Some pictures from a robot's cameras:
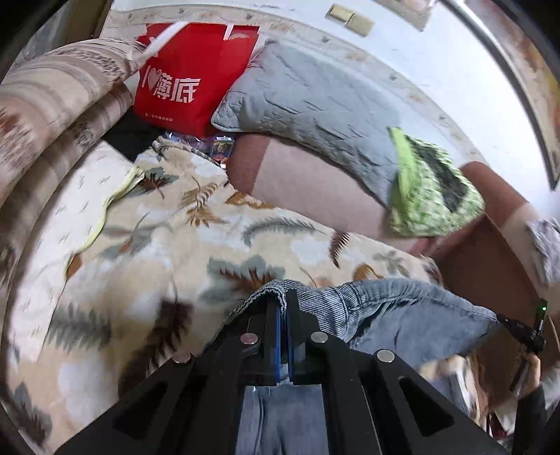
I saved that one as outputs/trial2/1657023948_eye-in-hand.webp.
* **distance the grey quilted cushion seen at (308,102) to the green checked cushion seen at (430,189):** 46.2 cm
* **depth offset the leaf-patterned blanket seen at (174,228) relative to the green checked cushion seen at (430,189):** -20.3 cm
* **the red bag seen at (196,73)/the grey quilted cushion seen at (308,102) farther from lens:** The grey quilted cushion
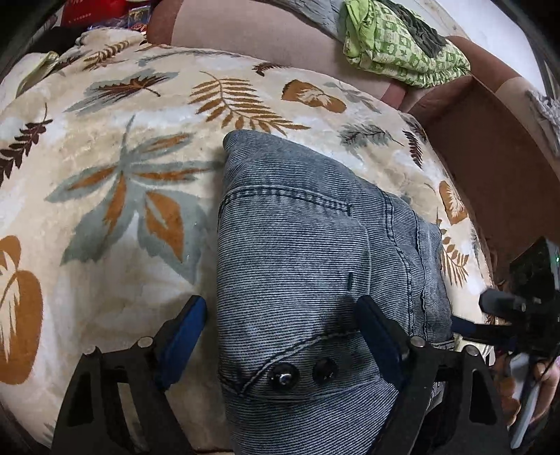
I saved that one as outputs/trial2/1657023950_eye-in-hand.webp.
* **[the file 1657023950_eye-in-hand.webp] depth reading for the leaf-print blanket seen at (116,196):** 12.6 cm
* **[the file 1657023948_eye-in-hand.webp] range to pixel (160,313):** 24.9 cm
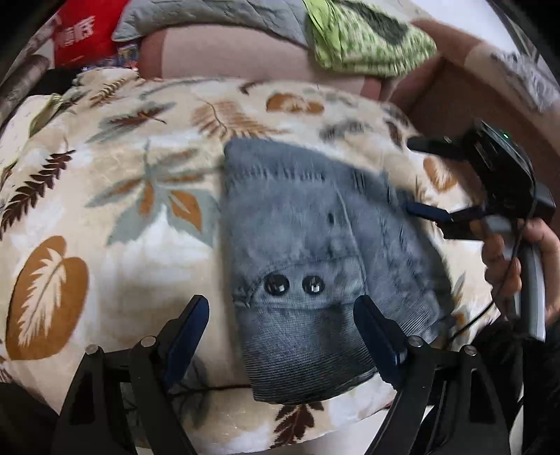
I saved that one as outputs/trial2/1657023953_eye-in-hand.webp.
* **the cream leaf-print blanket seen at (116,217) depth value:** 16.4 cm
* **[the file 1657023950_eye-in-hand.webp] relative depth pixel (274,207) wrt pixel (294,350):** 2.9 cm
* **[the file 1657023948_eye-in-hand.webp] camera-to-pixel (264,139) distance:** 55.0 cm
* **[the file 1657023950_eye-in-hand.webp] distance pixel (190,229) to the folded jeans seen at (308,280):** 8.9 cm
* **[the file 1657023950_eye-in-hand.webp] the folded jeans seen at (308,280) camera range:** 10.3 cm
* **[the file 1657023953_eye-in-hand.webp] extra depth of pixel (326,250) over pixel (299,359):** 4.1 cm
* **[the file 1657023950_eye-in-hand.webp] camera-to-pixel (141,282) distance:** 11.1 cm
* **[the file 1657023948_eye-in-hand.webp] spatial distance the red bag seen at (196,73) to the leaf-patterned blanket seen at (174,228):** 35.9 cm
